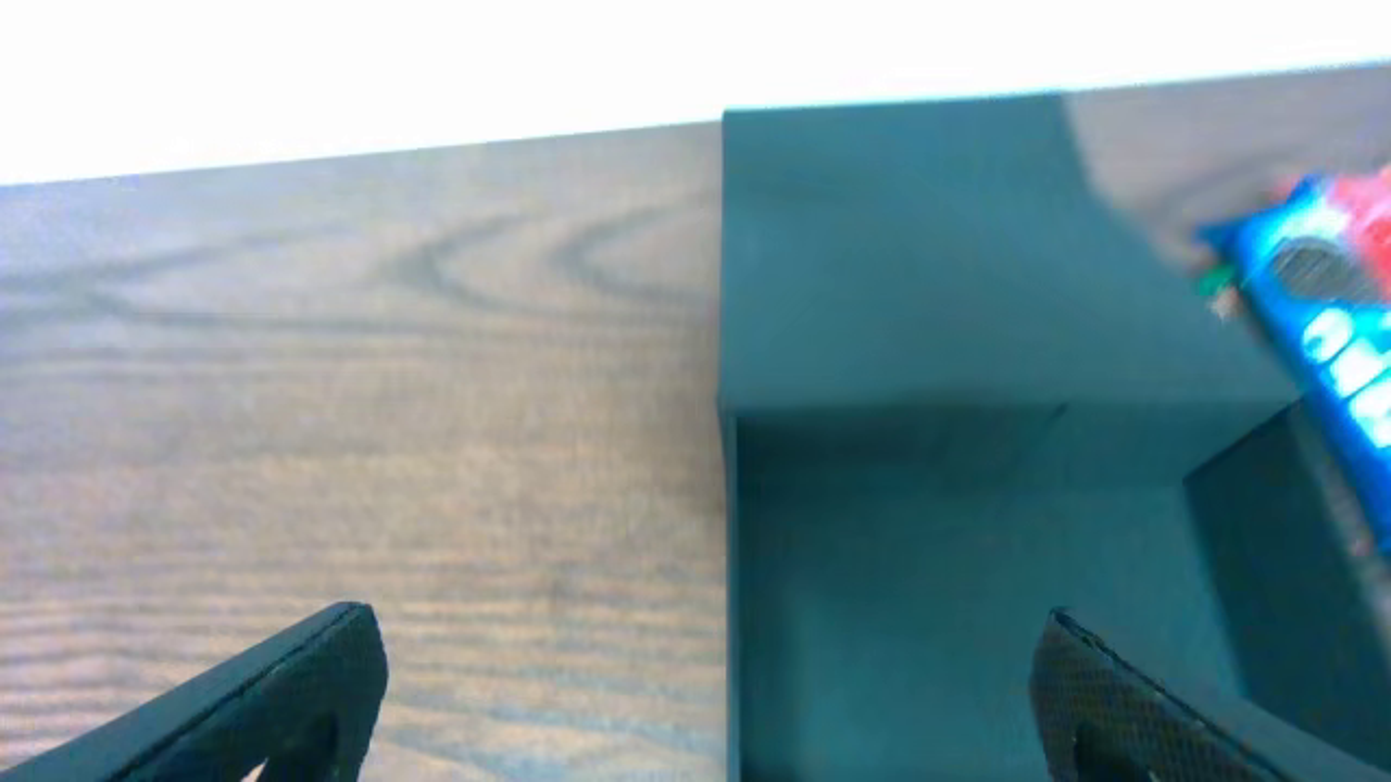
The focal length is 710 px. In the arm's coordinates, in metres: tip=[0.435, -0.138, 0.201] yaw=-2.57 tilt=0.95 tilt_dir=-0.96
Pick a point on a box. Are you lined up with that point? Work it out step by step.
Box: at (996, 400)
Where the gripper would land if lowered straight down: (723, 727)
Gap right in the image ≈ 0.100 m
Gap up in the image ≈ 0.103 m
Image right, in the arm's axes = (cos(yaw), sin(yaw)) = (cos(-2.57), sin(-2.57)) = (-0.841, -0.541)
Image up, in the arm's axes = (-sin(yaw), cos(yaw)) = (0.541, -0.841)
Move = gap right × image right + gap up × image up = 0.100 × (-0.841, -0.541) + 0.103 × (0.541, -0.841) = (-0.028, -0.141) m
Target = tip + move = (0.435, -0.138) + (-0.028, -0.141) = (0.407, -0.279) m
Distance to move = √((-0.028)² + (-0.141)²) = 0.144 m
Lined up (within 0.02 m)? 0.144 ≥ 0.02, so no
